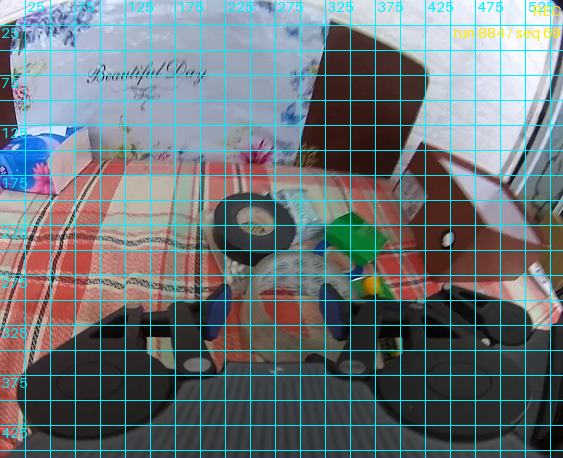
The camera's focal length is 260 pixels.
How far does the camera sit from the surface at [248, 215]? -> 248 mm
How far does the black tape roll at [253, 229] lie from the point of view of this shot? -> 238 mm
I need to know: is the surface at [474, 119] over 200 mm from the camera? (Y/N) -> Y
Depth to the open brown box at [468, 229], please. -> 247 mm
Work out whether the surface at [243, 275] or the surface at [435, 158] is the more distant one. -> The surface at [435, 158]
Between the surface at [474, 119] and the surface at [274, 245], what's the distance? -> 590 mm
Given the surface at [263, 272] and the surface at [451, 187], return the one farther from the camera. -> The surface at [451, 187]
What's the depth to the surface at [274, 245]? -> 230 mm
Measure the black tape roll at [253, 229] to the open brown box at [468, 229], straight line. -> 247 mm
